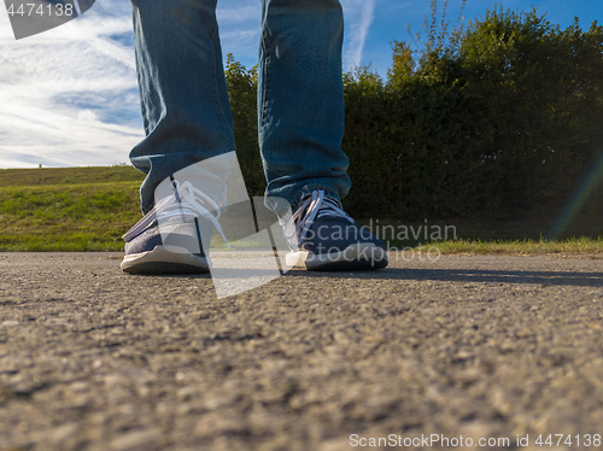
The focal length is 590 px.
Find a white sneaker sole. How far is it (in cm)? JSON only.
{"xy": [340, 258], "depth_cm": 83.6}
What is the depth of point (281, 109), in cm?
98.5
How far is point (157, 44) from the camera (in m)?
0.891
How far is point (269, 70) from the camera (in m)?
0.996
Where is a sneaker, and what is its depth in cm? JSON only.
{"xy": [173, 234], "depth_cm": 80.9}
